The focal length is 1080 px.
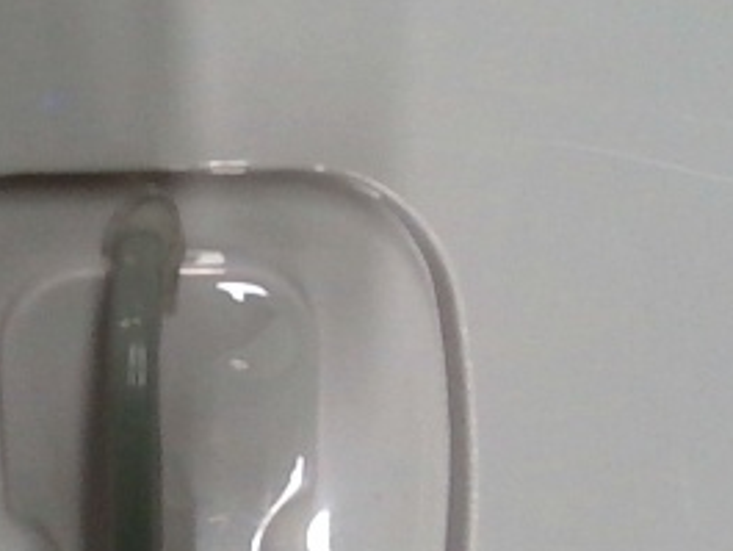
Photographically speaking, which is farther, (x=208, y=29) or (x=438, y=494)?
(x=438, y=494)

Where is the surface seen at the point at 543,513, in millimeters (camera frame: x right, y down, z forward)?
(34, 47, 215)

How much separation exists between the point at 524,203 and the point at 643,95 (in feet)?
0.09

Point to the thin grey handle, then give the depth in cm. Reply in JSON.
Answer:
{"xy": [131, 444], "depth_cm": 16.8}

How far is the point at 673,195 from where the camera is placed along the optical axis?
20.4cm

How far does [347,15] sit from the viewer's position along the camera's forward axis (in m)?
0.19

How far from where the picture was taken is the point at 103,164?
0.612 feet

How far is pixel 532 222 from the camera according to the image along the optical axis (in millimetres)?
201

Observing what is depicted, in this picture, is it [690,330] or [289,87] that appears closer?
[289,87]

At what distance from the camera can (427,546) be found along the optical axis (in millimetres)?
214

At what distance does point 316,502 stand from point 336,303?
0.131ft

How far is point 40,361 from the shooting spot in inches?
7.52

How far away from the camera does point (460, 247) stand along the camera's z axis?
20.1 centimetres

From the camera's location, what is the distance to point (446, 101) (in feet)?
0.63

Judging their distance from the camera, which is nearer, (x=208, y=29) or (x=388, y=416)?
(x=208, y=29)

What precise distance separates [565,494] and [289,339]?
63mm

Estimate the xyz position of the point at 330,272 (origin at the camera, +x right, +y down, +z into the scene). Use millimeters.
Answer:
(-7, 0, 200)

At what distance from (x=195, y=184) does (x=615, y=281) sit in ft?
0.26
